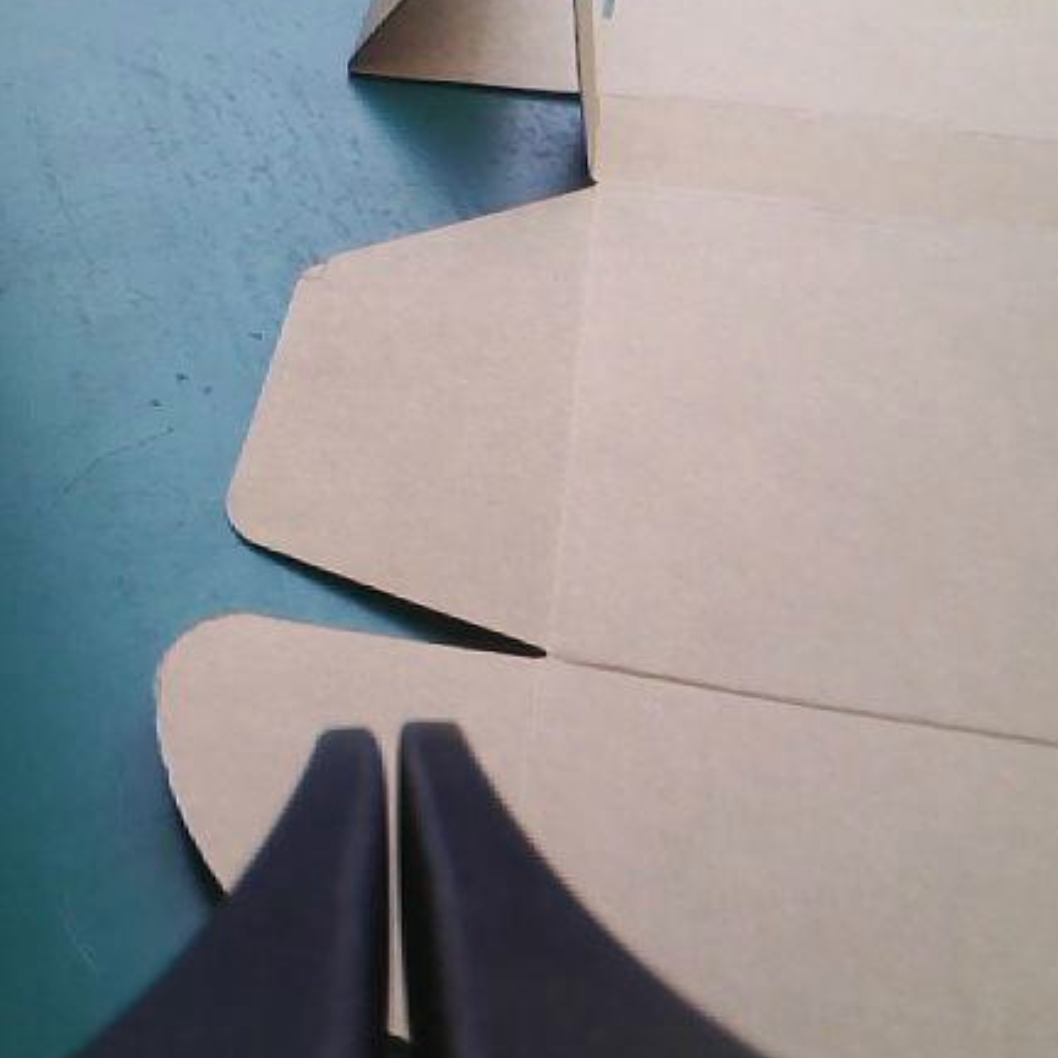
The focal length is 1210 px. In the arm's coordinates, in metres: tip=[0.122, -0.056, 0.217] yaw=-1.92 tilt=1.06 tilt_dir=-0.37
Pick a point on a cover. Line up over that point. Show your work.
Cover: pixel (415, 422)
Going straight down, the gripper lands: below the image
Error right in the image ≈ 0.018 m
Error up in the image ≈ 0.205 m
Image right, in the arm's axes = (cos(yaw), sin(yaw)) = (cos(-1.92), sin(-1.92)) = (-0.342, -0.940)
Image up, in the arm's axes = (-sin(yaw), cos(yaw)) = (0.940, -0.342)
Move = error right * image right + error up * image up = 0.018 * (-0.342, -0.940) + 0.205 * (0.940, -0.342) = (0.187, -0.087) m
Goal = tip + move = (0.122, -0.056) + (0.187, -0.087) = (0.309, -0.143) m
Length of the move = sqrt(0.187^2 + (-0.087)^2) = 0.206 m
Lined up before moving (within 0.02 m)? 0.206 >= 0.02, so no
